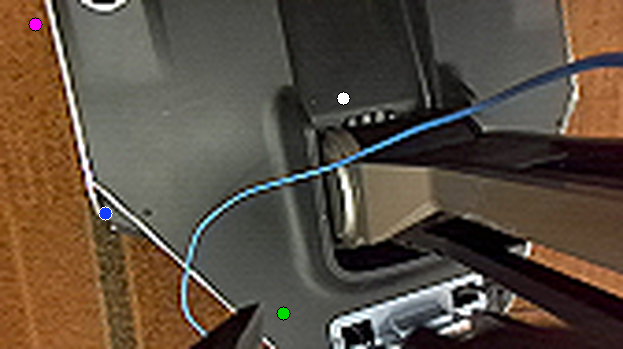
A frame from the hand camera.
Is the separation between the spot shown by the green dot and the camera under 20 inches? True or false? True
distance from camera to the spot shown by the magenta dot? 21.4 inches
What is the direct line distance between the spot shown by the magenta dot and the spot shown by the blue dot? 16.4 inches
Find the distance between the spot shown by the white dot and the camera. 16.6 inches
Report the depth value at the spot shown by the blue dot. 13.7 inches
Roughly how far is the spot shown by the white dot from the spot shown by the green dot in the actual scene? 10.4 inches
